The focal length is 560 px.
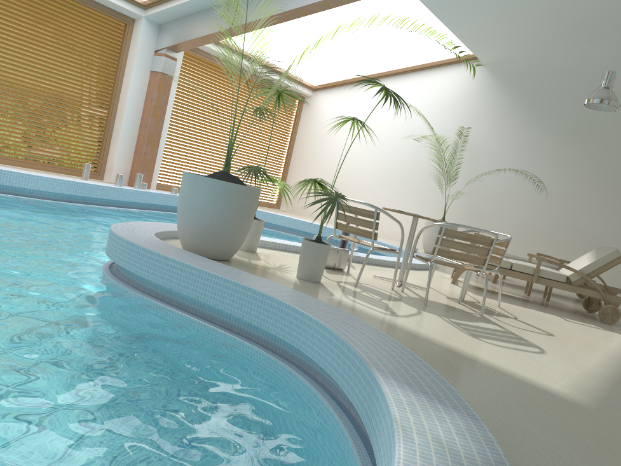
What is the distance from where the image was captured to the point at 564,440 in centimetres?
222

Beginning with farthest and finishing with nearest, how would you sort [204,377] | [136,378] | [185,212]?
[185,212] → [204,377] → [136,378]

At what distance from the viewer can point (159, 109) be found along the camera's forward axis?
34.5 ft

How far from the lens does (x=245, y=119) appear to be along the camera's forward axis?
13501mm

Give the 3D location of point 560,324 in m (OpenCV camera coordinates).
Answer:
(2.44, 0.89, 5.48)

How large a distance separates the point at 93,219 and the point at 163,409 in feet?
17.8

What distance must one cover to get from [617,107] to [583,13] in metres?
2.26

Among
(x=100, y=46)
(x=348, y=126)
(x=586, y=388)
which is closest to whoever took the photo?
(x=586, y=388)

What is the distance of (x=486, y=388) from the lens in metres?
2.71

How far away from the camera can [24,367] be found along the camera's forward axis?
237cm

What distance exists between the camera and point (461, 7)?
31.0 ft

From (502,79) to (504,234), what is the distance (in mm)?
7040

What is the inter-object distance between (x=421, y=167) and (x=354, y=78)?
2879 mm

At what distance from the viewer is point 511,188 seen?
453 inches

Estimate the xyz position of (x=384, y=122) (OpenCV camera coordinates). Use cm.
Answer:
(174, -260, 1328)

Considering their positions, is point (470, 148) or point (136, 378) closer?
point (136, 378)

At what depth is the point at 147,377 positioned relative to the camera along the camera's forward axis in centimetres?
256

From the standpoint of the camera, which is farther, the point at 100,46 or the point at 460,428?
the point at 100,46

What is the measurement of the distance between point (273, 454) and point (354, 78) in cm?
1250

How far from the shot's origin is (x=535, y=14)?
964cm

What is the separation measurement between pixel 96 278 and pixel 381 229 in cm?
955

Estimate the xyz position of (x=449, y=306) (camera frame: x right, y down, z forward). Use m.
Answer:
(1.24, 0.65, 5.00)

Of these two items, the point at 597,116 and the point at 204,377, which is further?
the point at 597,116
